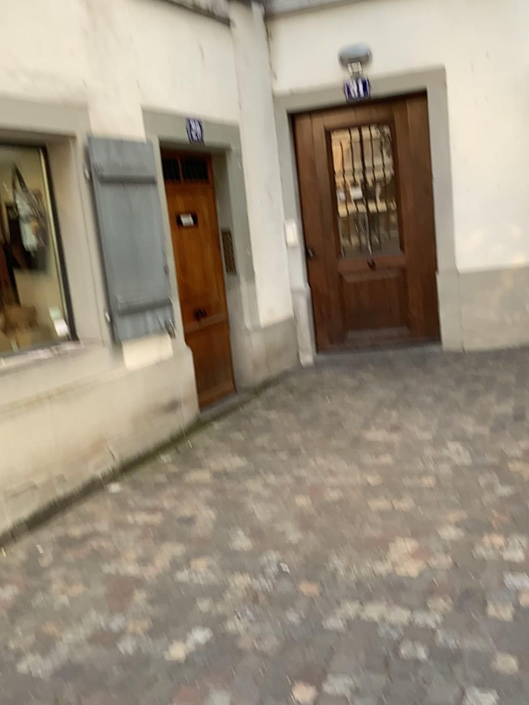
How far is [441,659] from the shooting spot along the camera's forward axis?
243 cm

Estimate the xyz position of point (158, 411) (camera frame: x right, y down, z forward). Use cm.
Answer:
(-68, 38, 497)

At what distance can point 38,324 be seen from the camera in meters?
4.65

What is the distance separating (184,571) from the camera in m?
3.22

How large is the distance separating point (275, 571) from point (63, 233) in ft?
8.15

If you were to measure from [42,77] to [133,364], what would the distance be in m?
1.71

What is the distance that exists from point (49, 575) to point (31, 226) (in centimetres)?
224

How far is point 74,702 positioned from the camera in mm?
2431

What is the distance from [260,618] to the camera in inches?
110

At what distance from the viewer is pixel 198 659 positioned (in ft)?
8.50

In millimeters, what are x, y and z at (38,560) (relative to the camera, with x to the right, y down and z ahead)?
(-1033, 953, 3511)

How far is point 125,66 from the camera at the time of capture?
489cm

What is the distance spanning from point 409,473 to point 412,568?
1013 mm

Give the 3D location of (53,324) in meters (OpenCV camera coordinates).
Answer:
(-1.29, -0.17, 4.72)

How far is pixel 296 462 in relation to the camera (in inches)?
172

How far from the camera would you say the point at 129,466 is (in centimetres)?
474
